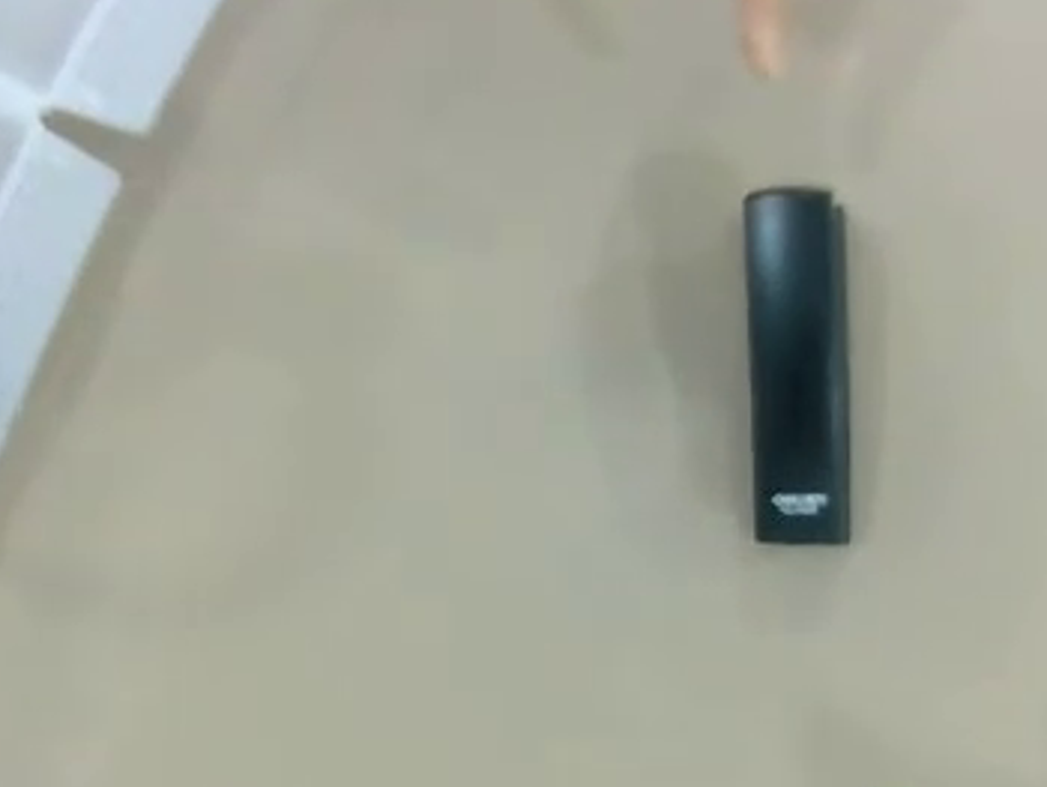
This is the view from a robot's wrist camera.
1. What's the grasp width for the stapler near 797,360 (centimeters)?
3.1 centimeters
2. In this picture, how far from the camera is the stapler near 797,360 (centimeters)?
32.4 centimeters
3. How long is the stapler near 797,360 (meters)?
0.112 meters
